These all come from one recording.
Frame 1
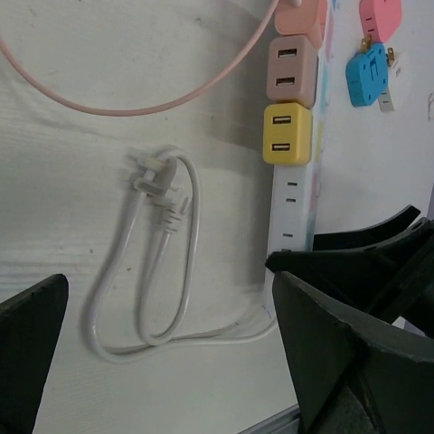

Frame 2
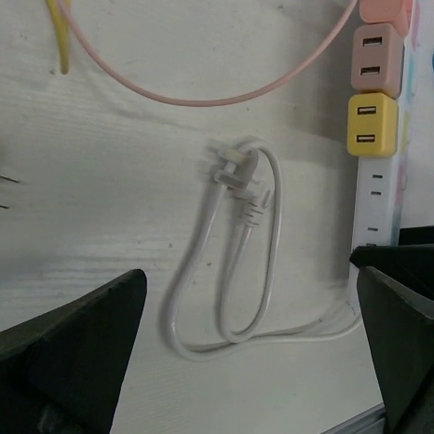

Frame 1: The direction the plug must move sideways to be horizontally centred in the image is left.
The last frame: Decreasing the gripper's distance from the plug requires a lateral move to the right.
